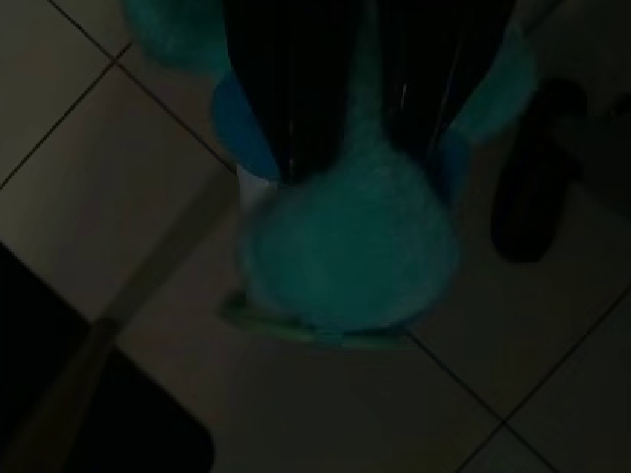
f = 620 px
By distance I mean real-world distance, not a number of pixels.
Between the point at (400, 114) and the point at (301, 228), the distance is 2.4 cm.
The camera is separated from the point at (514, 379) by 66.8 cm.
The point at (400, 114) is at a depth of 8.7 cm.
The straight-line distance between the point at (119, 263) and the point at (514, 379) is 44.6 cm.
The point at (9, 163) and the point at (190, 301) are 25.4 cm apart.
